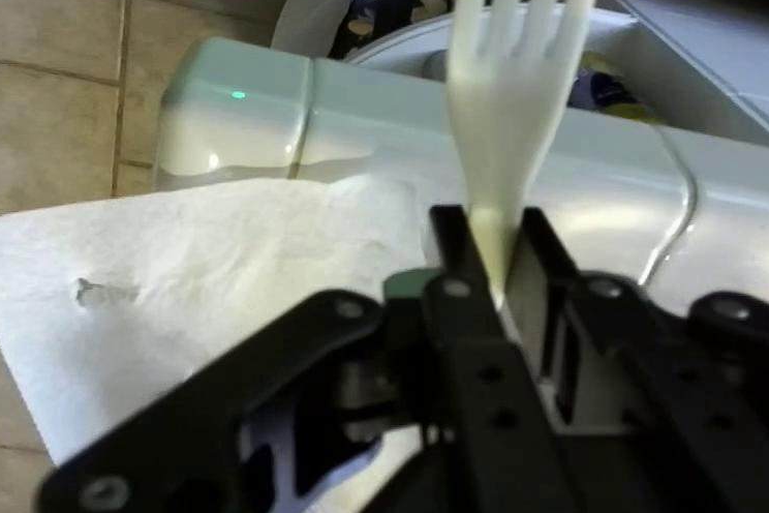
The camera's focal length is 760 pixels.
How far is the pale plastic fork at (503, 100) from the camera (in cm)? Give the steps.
Real span ≈ 2.6 cm
Edge pixels: (445, 86), (562, 115)
Apparent span = sqrt((562 - 445)^2 + (115 - 86)^2) = 121 px
Depth = focal length * real span / apparent span = 760 * 2.6 / 121 = 16.3 cm
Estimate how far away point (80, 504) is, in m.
0.081
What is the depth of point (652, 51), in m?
0.563
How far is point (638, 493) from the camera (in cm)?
8.6
